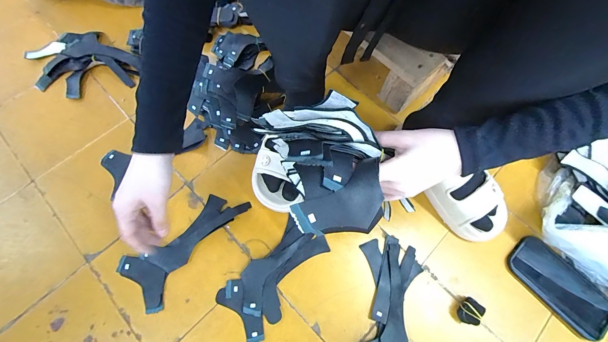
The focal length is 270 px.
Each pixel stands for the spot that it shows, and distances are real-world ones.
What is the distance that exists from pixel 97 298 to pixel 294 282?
31.5 centimetres

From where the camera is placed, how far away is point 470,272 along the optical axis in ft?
1.535

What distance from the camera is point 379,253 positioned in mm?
472

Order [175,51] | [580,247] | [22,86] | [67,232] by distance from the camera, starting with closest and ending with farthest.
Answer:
[175,51], [580,247], [67,232], [22,86]

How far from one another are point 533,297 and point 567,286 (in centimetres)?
9.8

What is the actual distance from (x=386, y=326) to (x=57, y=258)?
56.2 centimetres

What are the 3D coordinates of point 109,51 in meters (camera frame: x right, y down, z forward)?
(-0.424, -0.259, 0.586)

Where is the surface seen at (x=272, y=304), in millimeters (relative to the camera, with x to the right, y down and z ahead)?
(-52, 215, 433)

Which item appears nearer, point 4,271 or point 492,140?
point 492,140

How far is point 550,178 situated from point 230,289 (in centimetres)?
62.3

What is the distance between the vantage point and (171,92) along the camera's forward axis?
1.093 ft

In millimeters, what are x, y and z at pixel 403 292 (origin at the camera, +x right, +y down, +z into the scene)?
(164, 201, 446)

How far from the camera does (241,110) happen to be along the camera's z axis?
0.505 metres

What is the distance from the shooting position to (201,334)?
41.7 cm

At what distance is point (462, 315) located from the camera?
428 millimetres

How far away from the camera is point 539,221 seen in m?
0.492

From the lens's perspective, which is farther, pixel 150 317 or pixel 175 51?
pixel 150 317

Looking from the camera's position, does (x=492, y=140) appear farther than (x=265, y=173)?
No

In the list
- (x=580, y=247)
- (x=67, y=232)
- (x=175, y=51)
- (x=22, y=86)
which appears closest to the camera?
(x=175, y=51)

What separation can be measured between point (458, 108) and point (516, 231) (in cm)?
31.2

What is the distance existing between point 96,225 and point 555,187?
0.837 m

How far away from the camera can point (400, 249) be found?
1.568 ft

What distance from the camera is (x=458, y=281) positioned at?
45.7cm
